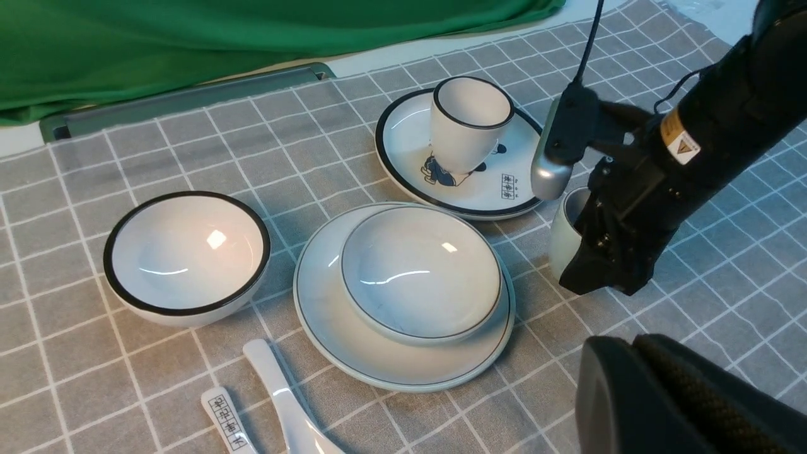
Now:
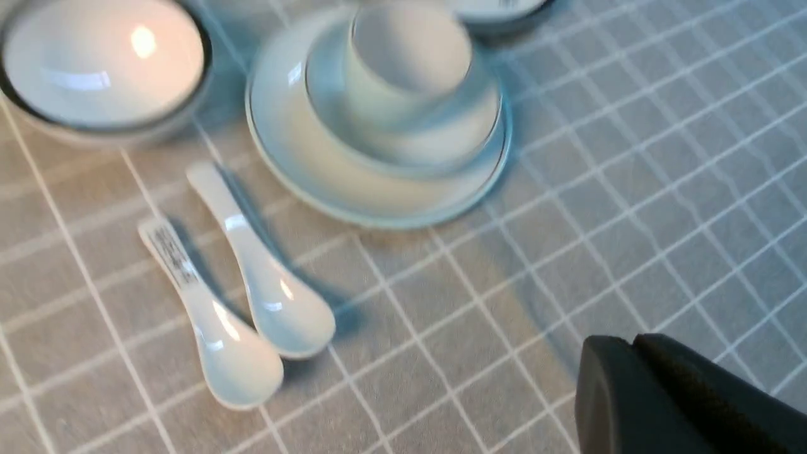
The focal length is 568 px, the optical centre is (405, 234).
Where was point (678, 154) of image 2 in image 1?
[670, 322]
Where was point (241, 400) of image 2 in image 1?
out of view
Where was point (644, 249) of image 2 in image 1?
hidden
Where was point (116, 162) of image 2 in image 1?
[185, 335]
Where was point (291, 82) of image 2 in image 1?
[329, 266]
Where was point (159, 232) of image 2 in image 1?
[218, 400]
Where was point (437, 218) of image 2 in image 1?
[454, 383]
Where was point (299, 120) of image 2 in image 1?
[337, 299]
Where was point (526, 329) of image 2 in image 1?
out of view
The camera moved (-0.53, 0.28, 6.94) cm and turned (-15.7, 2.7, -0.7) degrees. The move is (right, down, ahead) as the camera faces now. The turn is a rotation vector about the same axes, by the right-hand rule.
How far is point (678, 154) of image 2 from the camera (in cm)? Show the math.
In image 1: (670, 322)
Lens distortion: small
Without the rotation = (670, 322) rotated by (15.7, -2.7, 0.7) degrees = (637, 168)
Disparity in x = 637 - 678 = -41 px
Pixels from centre = 637 - 405 = 232 px
Depth = (focal length * move right - pixels from centre * move ahead) / disparity = (568 * (-0.53) - 232 * 6.94) / (-41) = (-301.04 - 1610.08) / (-41) = -1911.12 / (-41) = 46.6 cm
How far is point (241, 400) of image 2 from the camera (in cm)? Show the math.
In image 1: out of view, so can't triangulate
Estimated depth ~ 31.2 cm
